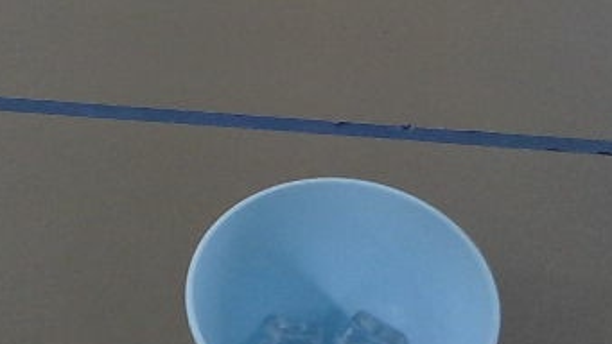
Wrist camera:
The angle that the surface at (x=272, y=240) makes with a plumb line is 6°.
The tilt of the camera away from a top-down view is 47°.
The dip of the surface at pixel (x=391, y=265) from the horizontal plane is 84°.
